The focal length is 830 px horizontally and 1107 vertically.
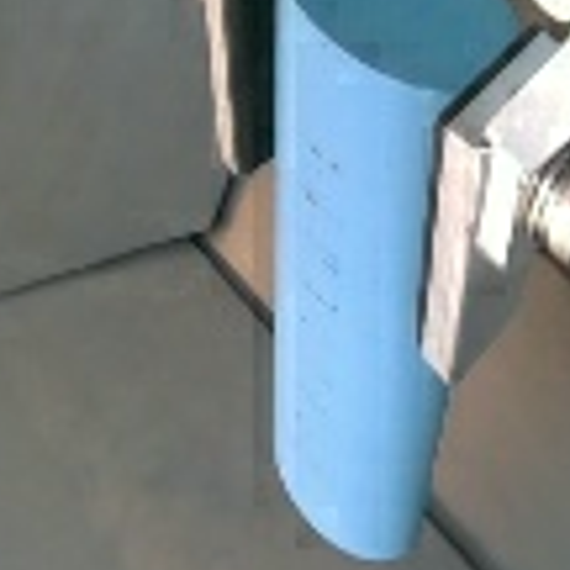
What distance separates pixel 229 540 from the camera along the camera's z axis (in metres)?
0.415

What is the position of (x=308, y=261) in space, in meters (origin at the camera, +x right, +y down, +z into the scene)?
(0.004, -0.003, 0.143)

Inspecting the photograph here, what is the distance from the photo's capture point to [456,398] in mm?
404

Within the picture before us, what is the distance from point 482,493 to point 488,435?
22mm

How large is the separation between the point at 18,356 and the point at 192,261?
0.110 m

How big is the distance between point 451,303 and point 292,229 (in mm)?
34

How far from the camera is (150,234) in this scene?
49.9 cm

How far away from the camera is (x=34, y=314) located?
0.499 m

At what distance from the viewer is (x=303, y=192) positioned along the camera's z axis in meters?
0.138

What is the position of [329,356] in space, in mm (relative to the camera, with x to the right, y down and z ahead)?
(8, 10, 150)

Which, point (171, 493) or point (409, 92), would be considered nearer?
point (409, 92)

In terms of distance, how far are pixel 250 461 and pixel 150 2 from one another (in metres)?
0.192

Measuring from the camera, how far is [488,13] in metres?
0.135

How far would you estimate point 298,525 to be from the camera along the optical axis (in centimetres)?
41.3

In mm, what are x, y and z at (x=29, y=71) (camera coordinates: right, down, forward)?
(-140, -87, 467)

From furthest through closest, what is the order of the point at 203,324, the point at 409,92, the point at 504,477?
1. the point at 203,324
2. the point at 504,477
3. the point at 409,92

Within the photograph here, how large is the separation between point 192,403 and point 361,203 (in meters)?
0.335

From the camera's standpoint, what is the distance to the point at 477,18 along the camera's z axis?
0.133 metres

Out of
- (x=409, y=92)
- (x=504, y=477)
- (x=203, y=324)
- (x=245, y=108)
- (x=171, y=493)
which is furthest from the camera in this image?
(x=203, y=324)

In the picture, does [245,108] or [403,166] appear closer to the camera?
[403,166]

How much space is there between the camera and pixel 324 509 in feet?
0.568

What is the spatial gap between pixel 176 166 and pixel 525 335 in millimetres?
214

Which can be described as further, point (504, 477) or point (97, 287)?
point (97, 287)
